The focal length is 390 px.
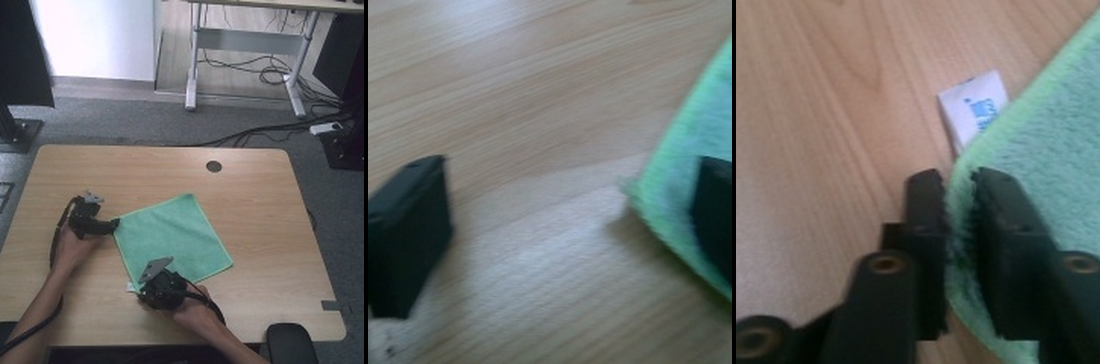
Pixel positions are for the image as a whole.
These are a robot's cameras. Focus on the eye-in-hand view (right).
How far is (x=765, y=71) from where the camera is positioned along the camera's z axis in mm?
135

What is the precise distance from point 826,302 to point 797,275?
0.011 m

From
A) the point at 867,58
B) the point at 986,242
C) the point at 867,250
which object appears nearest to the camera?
the point at 986,242

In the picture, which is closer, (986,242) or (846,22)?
(986,242)

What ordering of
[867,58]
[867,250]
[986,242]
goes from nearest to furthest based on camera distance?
[986,242] → [867,250] → [867,58]

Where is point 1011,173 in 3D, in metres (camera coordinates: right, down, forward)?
(0.024, -0.002, 0.100)

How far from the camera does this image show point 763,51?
0.138 metres

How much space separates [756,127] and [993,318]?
0.313 feet

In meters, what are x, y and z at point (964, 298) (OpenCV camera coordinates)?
(0.011, 0.027, 0.090)

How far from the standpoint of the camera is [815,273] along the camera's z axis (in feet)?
0.366

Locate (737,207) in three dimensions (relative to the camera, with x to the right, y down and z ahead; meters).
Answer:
(-0.055, 0.008, 0.119)

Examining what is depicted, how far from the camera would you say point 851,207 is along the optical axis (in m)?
0.118

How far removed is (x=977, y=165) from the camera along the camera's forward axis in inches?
3.96

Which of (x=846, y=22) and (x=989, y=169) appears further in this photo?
(x=846, y=22)

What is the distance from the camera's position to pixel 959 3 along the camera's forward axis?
142 millimetres

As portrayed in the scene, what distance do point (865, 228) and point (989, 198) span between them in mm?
44

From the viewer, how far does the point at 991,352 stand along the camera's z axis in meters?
0.093

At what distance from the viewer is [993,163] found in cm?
10.1

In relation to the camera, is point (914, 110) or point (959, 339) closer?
point (959, 339)

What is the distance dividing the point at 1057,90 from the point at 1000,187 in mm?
58

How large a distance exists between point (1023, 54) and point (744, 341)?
0.119 m

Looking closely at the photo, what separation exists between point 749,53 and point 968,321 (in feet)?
0.381

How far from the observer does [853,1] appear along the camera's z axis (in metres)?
0.144
